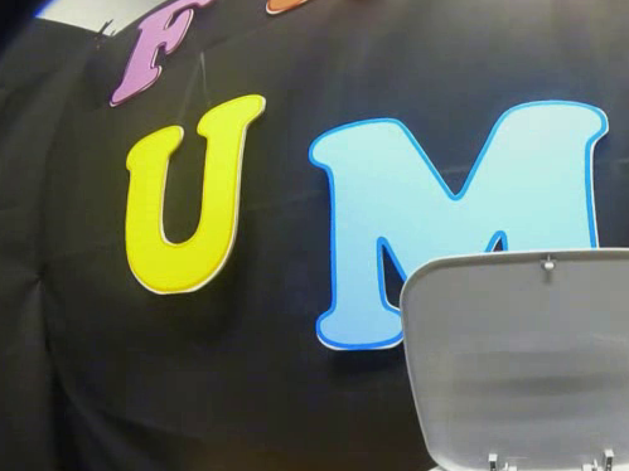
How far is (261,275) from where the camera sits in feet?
1.706

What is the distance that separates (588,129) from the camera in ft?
1.112

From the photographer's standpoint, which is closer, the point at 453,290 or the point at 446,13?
the point at 453,290

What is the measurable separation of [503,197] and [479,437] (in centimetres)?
26.5

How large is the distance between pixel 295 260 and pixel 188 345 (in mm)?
246

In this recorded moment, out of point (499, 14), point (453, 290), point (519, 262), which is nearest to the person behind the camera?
point (519, 262)

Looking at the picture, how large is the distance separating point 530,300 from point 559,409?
9.2 cm

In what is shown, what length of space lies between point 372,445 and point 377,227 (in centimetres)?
30.9

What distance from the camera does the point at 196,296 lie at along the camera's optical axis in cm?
57.1

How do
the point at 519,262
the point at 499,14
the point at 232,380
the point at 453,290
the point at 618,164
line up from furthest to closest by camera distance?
the point at 232,380 > the point at 499,14 > the point at 618,164 > the point at 453,290 > the point at 519,262

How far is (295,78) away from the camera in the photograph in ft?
1.767

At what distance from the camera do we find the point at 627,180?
32.0 cm

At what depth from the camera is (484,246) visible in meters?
0.376

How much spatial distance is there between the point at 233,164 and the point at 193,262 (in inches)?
5.98

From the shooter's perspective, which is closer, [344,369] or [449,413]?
[449,413]

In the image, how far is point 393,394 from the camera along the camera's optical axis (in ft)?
1.428

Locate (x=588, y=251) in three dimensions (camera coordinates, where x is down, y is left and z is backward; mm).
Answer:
(6, -146, -181)

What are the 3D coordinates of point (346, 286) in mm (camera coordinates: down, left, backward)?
(65, -36, -456)

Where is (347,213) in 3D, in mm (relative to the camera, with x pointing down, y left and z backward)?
(-28, -37, -462)

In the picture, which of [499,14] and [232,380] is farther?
[232,380]

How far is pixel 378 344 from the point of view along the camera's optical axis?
436mm

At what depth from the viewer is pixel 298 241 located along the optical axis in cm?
49.9

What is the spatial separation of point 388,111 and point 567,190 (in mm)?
234
